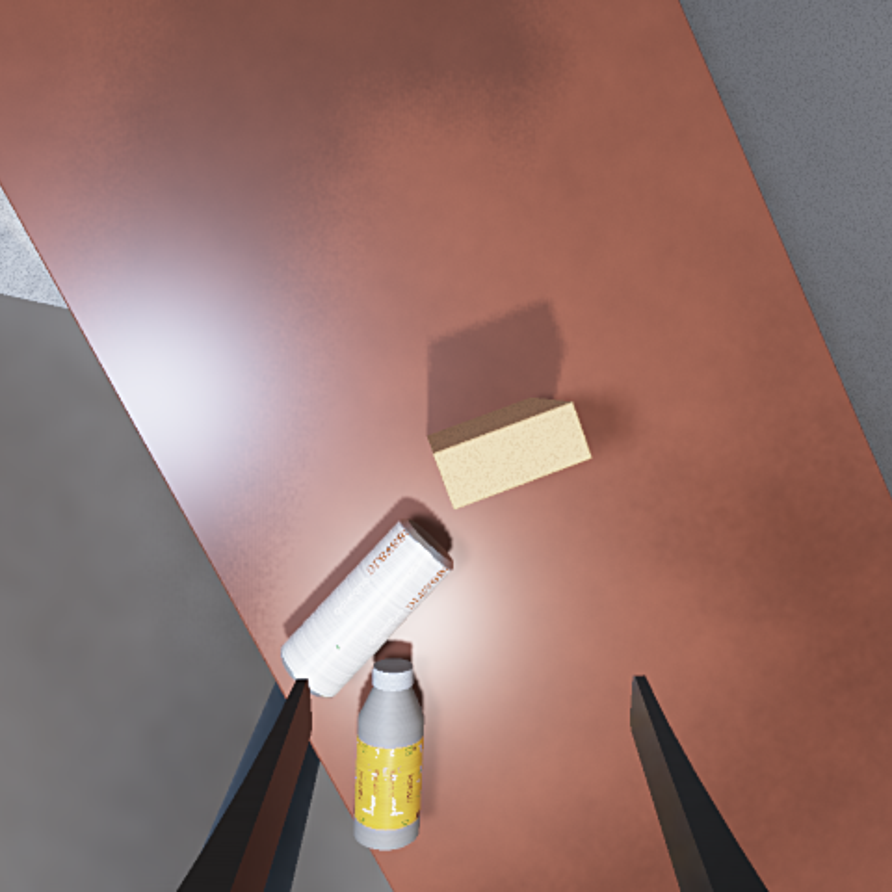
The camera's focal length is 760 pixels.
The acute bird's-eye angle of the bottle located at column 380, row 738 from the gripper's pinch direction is 87°.
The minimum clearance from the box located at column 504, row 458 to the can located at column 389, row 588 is 38 millimeters.
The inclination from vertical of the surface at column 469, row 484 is 90°.
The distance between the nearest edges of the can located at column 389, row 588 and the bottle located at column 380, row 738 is 6 millimeters.
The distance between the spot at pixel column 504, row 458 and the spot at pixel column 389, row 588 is 153 millimeters.
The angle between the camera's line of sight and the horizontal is 84°.
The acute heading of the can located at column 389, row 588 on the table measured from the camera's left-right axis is 47°.
